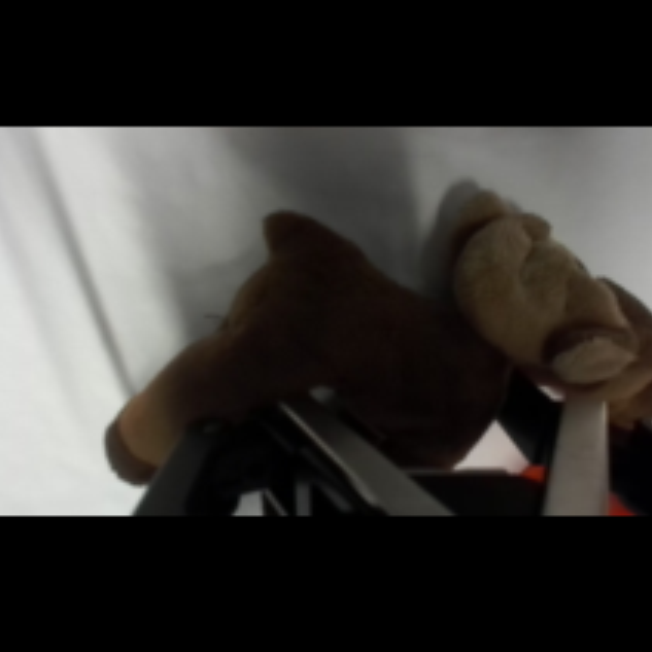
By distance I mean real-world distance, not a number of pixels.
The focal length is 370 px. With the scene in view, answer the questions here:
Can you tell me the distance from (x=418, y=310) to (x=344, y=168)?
0.068 meters

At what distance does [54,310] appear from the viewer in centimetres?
15.6

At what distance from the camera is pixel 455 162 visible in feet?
0.501

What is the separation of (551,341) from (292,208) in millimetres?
106

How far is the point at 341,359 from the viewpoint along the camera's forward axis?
116 millimetres

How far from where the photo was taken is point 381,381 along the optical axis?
11.7cm

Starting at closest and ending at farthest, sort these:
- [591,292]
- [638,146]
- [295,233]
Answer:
[591,292] < [295,233] < [638,146]

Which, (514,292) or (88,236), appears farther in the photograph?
(88,236)

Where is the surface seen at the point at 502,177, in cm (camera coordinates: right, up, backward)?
(7.3, 6.2, -15.5)

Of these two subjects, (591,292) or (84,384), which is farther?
(84,384)

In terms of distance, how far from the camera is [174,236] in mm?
152

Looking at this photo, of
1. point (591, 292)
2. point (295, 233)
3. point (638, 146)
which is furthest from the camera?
point (638, 146)

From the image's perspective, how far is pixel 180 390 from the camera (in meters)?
0.111

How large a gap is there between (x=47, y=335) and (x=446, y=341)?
16.1 centimetres

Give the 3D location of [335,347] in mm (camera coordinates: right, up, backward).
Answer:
(3, -7, -116)

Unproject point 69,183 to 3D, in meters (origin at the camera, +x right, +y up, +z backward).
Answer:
(-0.099, 0.055, -0.145)

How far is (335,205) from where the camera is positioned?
0.504 ft

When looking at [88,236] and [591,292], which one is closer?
[591,292]

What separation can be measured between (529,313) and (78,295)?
0.170 m

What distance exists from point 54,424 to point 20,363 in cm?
3.1

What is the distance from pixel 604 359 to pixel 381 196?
97 millimetres

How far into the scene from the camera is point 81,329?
15.8 centimetres

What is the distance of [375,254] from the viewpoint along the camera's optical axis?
160 millimetres
